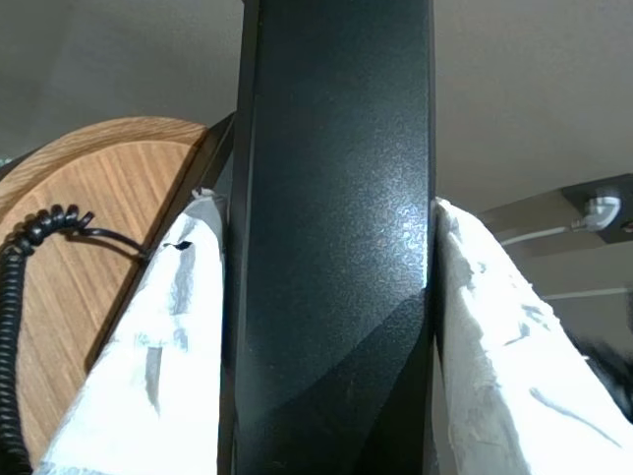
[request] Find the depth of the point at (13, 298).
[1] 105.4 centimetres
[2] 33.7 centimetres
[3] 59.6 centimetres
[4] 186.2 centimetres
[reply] [2] 33.7 centimetres
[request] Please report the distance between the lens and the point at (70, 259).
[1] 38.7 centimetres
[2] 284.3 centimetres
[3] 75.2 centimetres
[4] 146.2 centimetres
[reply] [1] 38.7 centimetres
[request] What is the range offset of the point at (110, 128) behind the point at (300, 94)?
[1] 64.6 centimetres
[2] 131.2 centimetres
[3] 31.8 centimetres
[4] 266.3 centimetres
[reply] [3] 31.8 centimetres
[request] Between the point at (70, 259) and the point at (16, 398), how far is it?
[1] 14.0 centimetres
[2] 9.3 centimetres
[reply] [2] 9.3 centimetres
